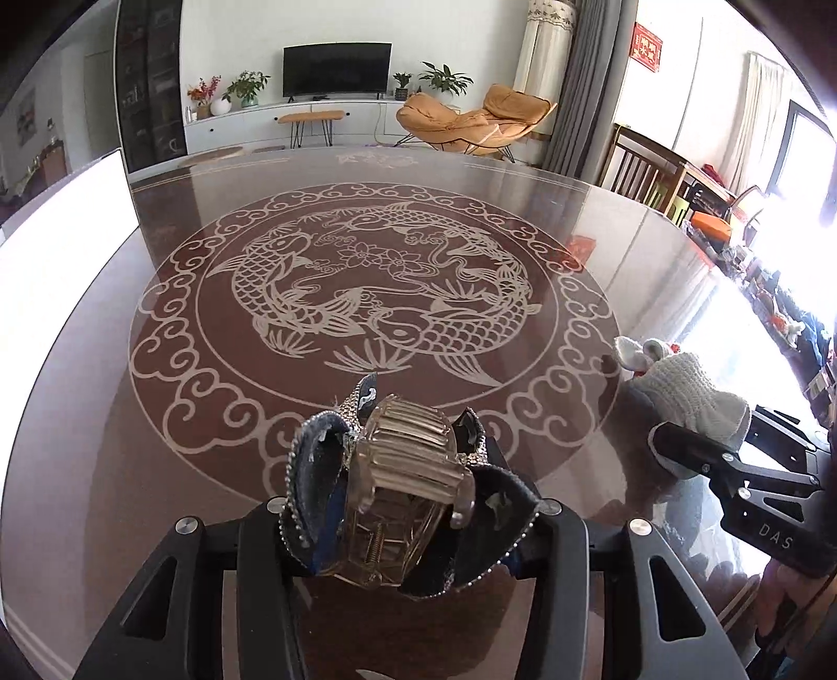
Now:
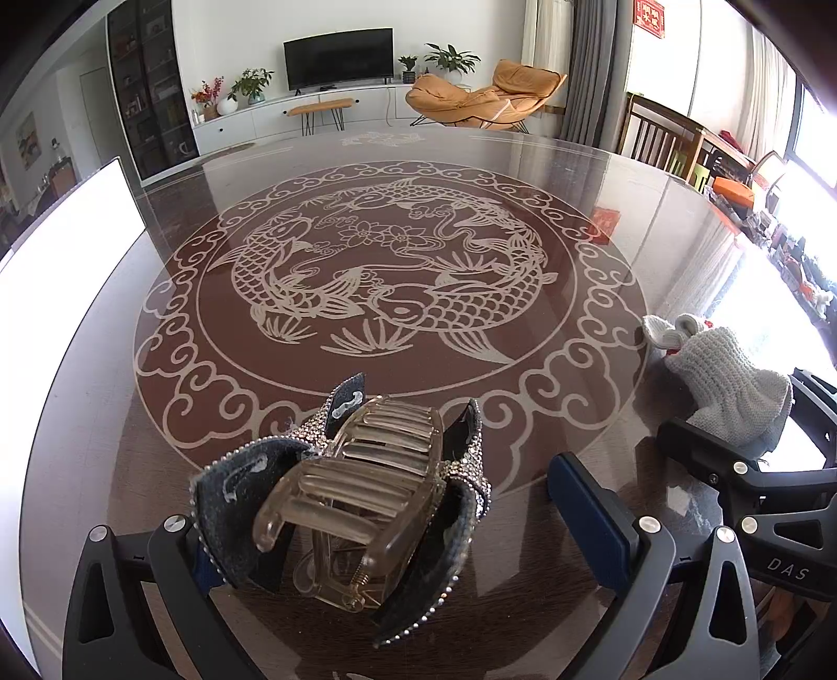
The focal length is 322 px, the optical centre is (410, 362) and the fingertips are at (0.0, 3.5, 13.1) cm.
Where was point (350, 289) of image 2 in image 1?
[350, 308]
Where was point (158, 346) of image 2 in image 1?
[156, 349]
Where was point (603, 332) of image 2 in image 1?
[581, 361]
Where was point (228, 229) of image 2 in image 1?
[226, 236]
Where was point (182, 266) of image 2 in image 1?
[179, 269]
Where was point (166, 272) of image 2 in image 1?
[162, 274]
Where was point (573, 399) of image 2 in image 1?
[553, 420]
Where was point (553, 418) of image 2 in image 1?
[536, 436]
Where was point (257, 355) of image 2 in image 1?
[261, 366]
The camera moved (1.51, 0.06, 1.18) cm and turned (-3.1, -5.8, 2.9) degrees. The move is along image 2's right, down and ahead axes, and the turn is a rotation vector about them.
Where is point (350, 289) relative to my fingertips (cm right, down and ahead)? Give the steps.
In image 1: (350, 308)
Lens distortion: small
With the camera's turn undone = (350, 308) rotated by (3.1, 5.8, -2.9) degrees = (380, 293)
Disparity in x = 380 - 350 = 30 px
Pixels from centre = 380 - 410 = -30 px
Depth = (focal length * move right - pixels from centre * move ahead) / disparity = (322 * 1.51 - (-30) * 1.18) / 30 = (486.22 - (-35.4)) / 30 = 521.62 / 30 = 17.4 cm
Right of the camera ~ -3.3 cm
Down from the camera ~ -4.1 cm
From the fingertips = (right, down, depth) - fingertips = (-3.3, -4.1, 17.4) - (0.0, 3.5, 13.1) = (-3.3, -7.6, 4.3) cm
Between the fingers? no
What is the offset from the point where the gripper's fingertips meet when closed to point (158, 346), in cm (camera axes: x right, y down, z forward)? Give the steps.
In image 1: (156, 349)
Lens distortion: noticeable, but triangulation still works here
With the camera's turn undone = (156, 349) rotated by (3.1, 5.8, -2.9) degrees = (204, 344)
Disparity in x = 204 - 158 = 46 px
Pixels from centre = 204 - 410 = -206 px
Depth = (focal length * move right - pixels from centre * move ahead) / disparity = (322 * 1.51 - (-206) * 1.18) / 46 = (486.22 - (-243.08)) / 46 = 729.3 / 46 = 15.9 cm
Right of the camera ~ -16.0 cm
Down from the camera ~ -1.0 cm
From the fingertips = (right, down, depth) - fingertips = (-16.0, -1.0, 15.9) - (0.0, 3.5, 13.1) = (-16.0, -4.5, 2.8) cm
Between the fingers? no
